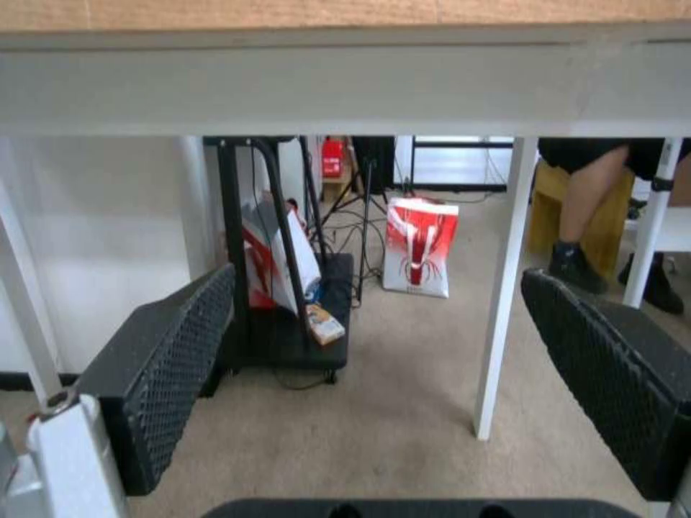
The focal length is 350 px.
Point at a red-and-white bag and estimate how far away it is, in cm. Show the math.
Position in the image: (421, 225)
Opposite edges: (385, 242), (448, 249)
Apparent size = √((448 − 385)² + (249 − 242)²) = 63 px
Actual size ≈ 25.9 cm
Distance from the camera = focal length × actual size / apparent size = 350 × 25.9 / 63 = 143.9 cm
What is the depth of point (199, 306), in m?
0.089
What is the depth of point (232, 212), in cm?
100.2
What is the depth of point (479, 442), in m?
0.909
